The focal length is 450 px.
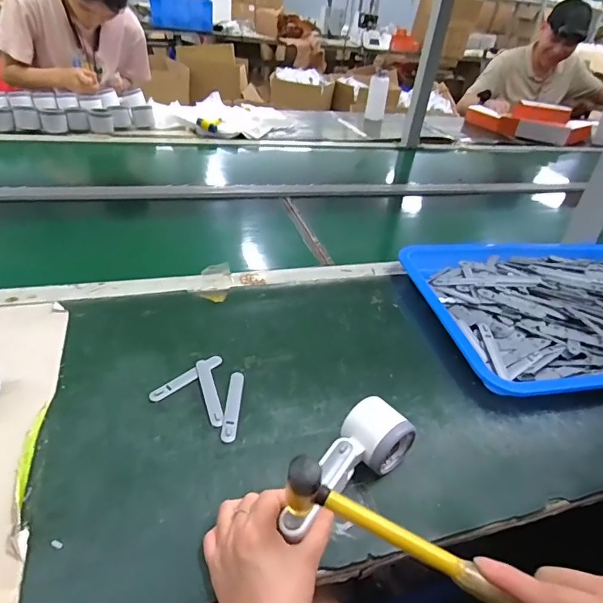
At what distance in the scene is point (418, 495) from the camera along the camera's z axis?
1.383 feet

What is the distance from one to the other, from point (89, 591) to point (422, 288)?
52.1 centimetres

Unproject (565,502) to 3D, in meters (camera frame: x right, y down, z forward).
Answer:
(0.256, 0.196, 0.433)

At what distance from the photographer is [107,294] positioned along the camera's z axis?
2.035ft

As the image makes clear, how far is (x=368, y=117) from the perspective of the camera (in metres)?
1.667

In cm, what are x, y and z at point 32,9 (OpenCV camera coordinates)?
(-81.7, -88.6, 135.2)

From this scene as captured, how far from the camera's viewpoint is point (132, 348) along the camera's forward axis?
54.5 cm

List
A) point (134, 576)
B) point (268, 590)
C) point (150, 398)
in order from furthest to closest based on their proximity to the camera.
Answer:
point (150, 398) → point (134, 576) → point (268, 590)

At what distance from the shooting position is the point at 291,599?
1.023 feet

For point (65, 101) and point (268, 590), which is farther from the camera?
point (65, 101)

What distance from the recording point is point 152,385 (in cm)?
50.2

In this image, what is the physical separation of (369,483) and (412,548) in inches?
5.03

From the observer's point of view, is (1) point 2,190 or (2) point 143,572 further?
(1) point 2,190

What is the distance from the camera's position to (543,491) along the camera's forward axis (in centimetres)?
44.9

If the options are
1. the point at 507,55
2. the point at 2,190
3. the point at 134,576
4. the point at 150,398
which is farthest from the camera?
the point at 507,55

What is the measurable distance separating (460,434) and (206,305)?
0.368 meters

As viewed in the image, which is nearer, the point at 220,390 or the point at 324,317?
the point at 220,390

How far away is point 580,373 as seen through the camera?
0.564 meters

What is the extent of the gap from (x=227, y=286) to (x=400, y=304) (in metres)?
0.262

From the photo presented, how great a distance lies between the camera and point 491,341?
0.591 meters

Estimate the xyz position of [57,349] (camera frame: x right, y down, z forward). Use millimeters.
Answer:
(-289, 57, 527)

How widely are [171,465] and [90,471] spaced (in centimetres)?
7.2

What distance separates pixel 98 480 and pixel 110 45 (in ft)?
5.242
